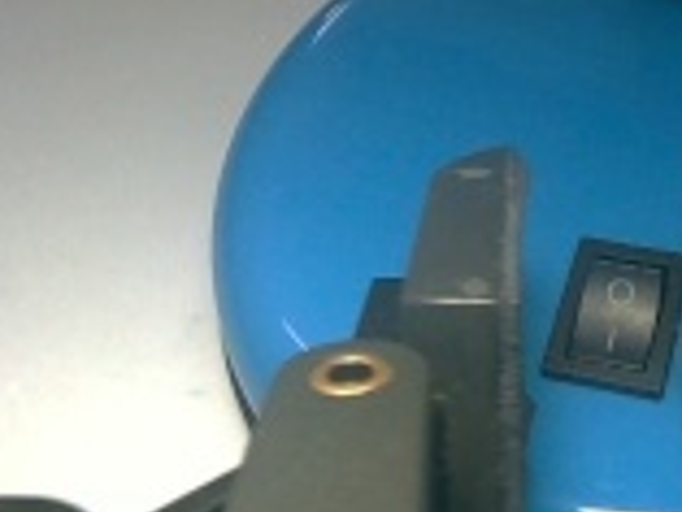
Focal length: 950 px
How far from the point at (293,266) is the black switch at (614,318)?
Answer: 0.044 m
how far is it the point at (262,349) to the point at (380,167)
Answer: 0.031 m
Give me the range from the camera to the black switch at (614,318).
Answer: 0.111 m
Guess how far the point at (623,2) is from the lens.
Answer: 0.146 m
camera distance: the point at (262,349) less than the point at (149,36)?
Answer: yes
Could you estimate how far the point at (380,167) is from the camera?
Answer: 0.137 m
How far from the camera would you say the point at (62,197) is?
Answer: 0.177 m
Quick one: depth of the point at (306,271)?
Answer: 0.129 m
